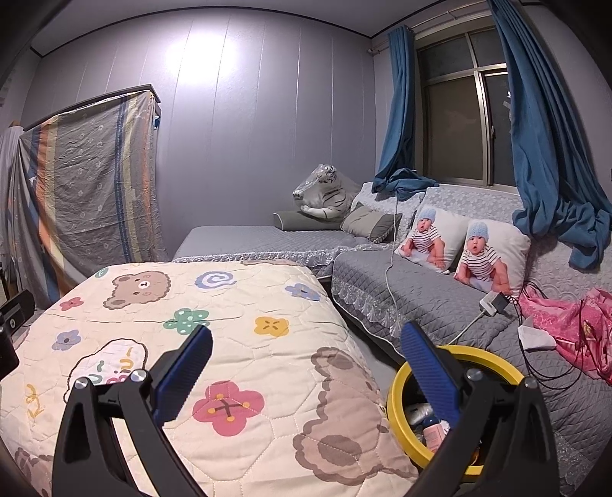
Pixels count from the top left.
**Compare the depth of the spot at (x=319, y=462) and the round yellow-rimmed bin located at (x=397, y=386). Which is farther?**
The round yellow-rimmed bin located at (x=397, y=386)

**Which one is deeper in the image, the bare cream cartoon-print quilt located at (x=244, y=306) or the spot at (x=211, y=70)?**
The spot at (x=211, y=70)

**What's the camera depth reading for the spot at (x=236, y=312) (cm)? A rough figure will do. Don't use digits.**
Forty-three centimetres

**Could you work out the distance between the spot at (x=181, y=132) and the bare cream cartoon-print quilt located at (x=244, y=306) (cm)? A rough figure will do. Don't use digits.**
One hundred ninety-nine centimetres

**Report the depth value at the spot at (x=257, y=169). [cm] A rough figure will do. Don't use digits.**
Two hundred three centimetres

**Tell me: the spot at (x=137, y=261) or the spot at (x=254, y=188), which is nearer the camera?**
The spot at (x=137, y=261)

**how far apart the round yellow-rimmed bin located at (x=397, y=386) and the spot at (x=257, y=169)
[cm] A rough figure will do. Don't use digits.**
Two hundred ten centimetres

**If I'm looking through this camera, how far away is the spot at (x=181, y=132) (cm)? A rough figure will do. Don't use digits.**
One hundred sixty-five centimetres

